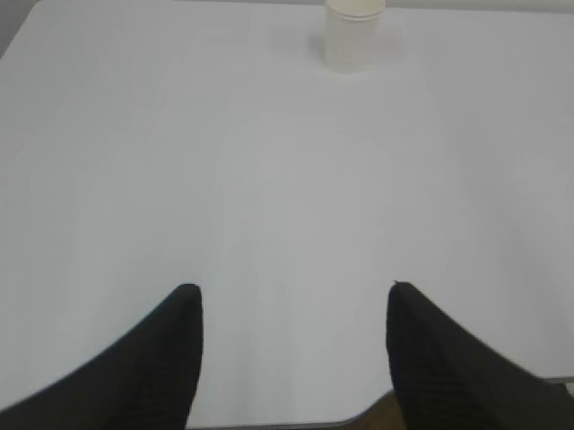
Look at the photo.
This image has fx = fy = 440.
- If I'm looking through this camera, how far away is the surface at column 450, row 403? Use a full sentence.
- Looking through the camera, the surface at column 450, row 403 is about 8.4 cm away.
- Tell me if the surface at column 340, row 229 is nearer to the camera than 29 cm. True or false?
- False
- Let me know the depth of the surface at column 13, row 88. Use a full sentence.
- The scene depth at the surface at column 13, row 88 is 50.8 cm.
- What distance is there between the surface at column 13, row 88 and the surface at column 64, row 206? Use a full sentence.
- Measured point to point, the surface at column 13, row 88 and the surface at column 64, row 206 are 19.6 cm apart.
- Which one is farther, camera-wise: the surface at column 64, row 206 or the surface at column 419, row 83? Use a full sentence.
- As for the surface at column 64, row 206 and the surface at column 419, row 83, the farther away is the surface at column 419, row 83.
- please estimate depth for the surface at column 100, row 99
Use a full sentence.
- Looking through the camera, the surface at column 100, row 99 is about 50.6 cm away.
